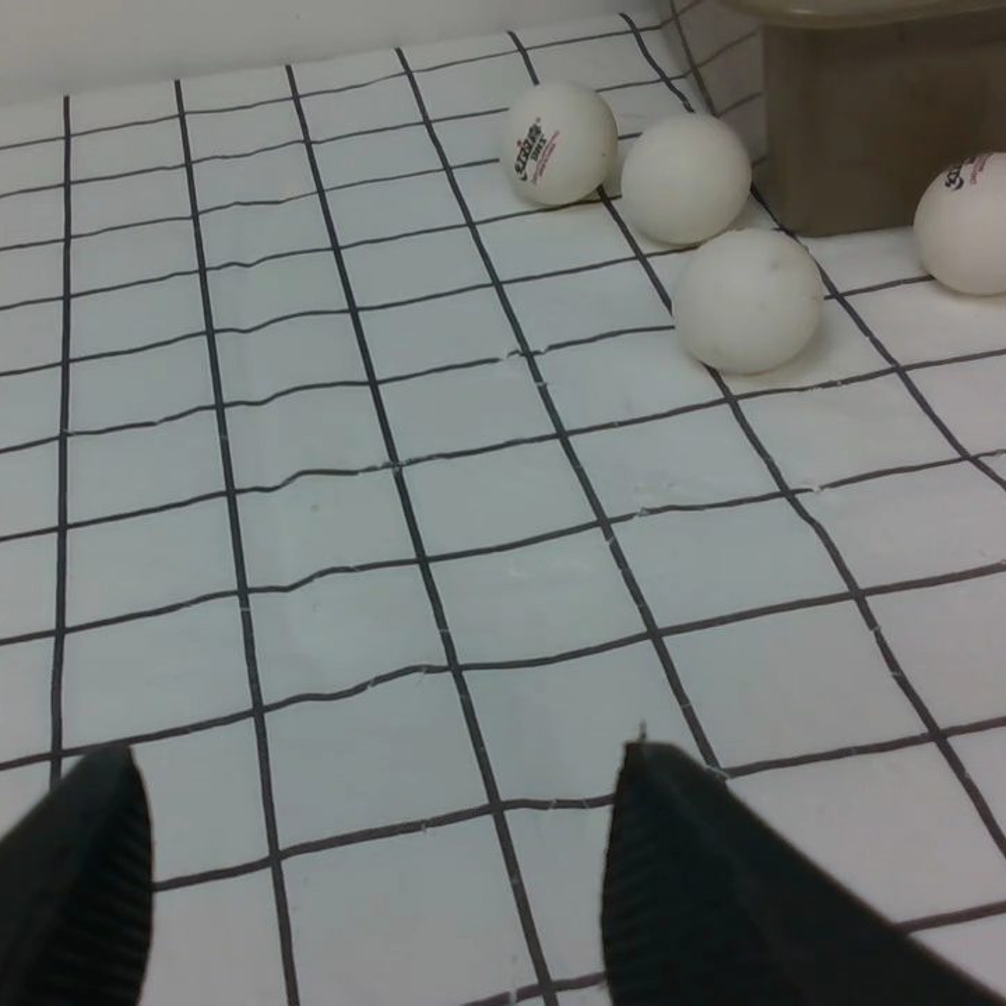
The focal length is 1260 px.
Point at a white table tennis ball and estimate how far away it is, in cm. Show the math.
Pixel: (994, 200)
Edges: (990, 154), (990, 294)
Size in pixels = 294 - 154 = 140 px
True size ≈ 3.9 cm
Depth = focal length · true size / size in pixels = 1260 · 3.9 / 140 = 35.1 cm
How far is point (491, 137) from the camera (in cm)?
48.3
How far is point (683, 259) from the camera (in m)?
0.409
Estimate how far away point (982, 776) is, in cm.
26.2
